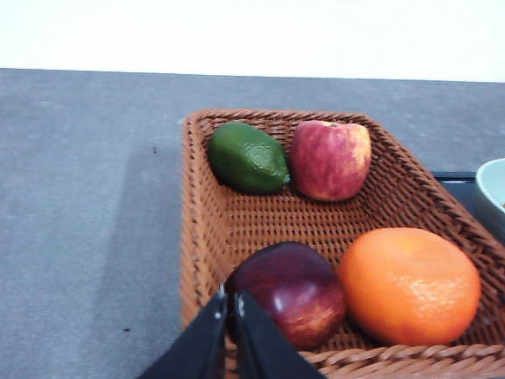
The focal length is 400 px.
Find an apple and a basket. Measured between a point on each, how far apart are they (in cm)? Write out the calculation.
Apple: pixel (330, 155), depth ≈ 33.1 cm
Basket: pixel (228, 224), depth ≈ 33.6 cm
Difference in the image plane ≈ 10.2 cm
Depth difference = 33.6 - 33.1 = 0.5 cm
Straight-line distance = √(difference in the image plane² + depth difference²) = √(10.2² + 0.5²) = 10.2 cm
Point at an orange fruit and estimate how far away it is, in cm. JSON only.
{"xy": [412, 287], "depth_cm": 21.1}
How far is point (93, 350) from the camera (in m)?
0.24
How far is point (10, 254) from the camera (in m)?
0.30
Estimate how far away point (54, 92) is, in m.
0.57
